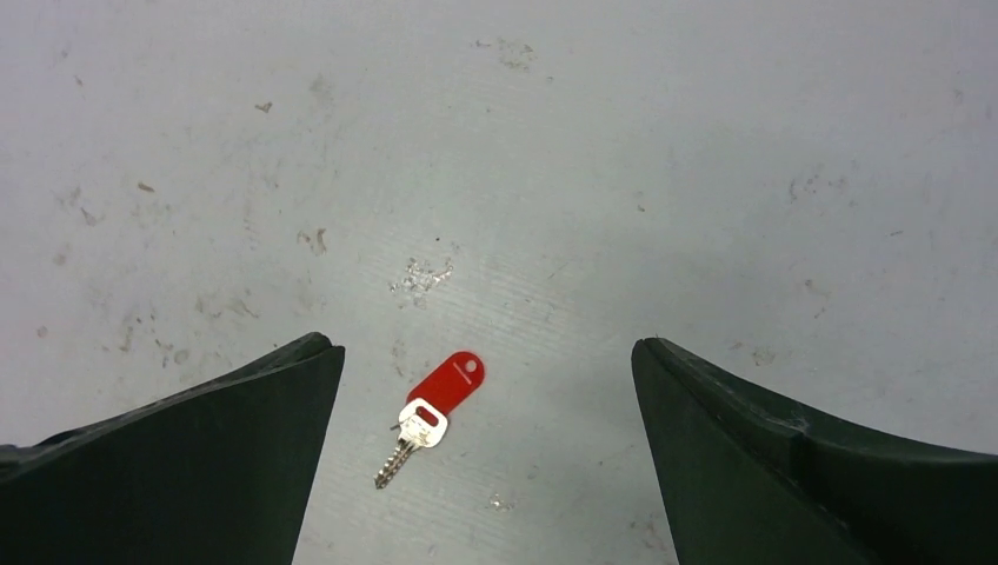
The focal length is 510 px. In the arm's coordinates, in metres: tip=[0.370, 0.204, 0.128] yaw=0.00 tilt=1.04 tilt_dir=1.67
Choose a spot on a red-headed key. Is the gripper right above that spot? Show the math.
Red-headed key: at (456, 377)
Spot straight below the gripper: (527, 354)
Gap right in the picture ~ -0.038 m
Gap up in the picture ~ -0.012 m
Picture right, in the arm's axes = (cos(yaw), sin(yaw)) = (cos(0.00), sin(0.00)) = (1.000, 0.000)
Picture up, in the arm's axes = (-sin(yaw), cos(yaw)) = (0.000, 1.000)
Move = gap right * picture right + gap up * picture up = -0.038 * (1.000, 0.000) + (-0.012) * (0.000, 1.000) = (-0.038, -0.012) m
New position = tip + move = (0.370, 0.204) + (-0.038, -0.012) = (0.332, 0.192) m
Length of the move = sqrt((-0.038)**2 + (-0.012)**2) = 0.040 m
Lined up (within 0.02 m)? 0.040 >= 0.02, so no
